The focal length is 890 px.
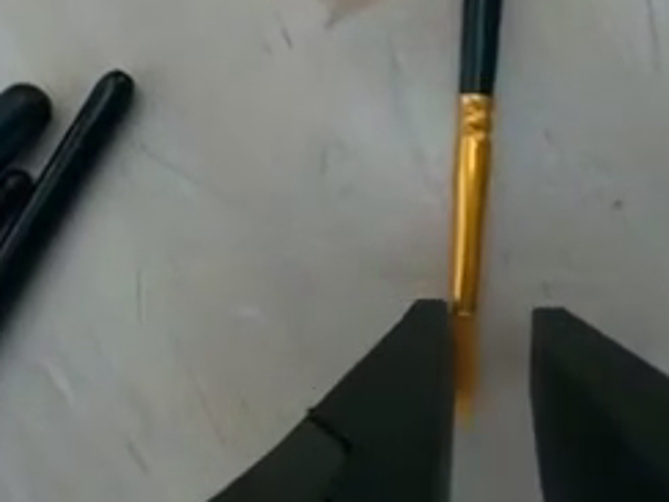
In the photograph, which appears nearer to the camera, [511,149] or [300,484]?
[300,484]

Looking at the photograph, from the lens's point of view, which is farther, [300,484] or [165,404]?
[165,404]

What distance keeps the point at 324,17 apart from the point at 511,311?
38 mm

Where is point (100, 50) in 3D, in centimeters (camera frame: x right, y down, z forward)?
(-2.5, -2.2, 9.8)

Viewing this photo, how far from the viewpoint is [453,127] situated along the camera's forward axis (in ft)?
0.31

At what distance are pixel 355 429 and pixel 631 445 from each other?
0.02 meters

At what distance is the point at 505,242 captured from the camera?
0.09 metres

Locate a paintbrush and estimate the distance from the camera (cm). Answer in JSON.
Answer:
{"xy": [481, 45], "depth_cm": 9.4}

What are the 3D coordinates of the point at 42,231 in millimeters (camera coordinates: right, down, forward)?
(-31, -2, 97)

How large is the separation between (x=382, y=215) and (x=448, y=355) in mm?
16

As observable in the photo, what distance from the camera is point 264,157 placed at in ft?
0.32

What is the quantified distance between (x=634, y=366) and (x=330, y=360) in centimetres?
3.1

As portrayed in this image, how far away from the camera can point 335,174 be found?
96mm

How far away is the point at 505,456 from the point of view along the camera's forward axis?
9.4 centimetres

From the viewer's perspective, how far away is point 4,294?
9.7 centimetres

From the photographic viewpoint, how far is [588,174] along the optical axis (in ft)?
0.31

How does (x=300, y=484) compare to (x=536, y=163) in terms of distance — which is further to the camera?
(x=536, y=163)

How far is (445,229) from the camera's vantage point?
9.5 cm
